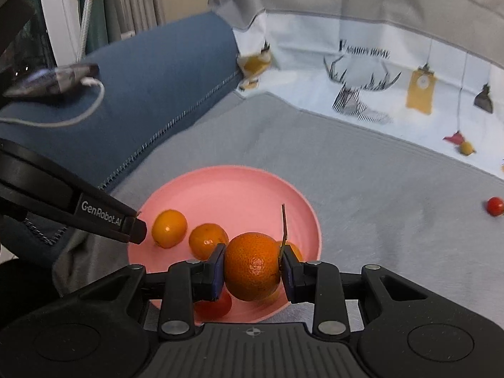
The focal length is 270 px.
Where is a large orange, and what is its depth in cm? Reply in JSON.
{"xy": [252, 273], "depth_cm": 11.9}
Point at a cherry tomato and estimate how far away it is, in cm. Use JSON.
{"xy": [206, 310], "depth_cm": 21.0}
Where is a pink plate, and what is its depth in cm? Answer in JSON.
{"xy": [243, 199], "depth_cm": 31.8}
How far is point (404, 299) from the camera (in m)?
0.072
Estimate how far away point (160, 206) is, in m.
0.299
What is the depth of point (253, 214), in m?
0.302
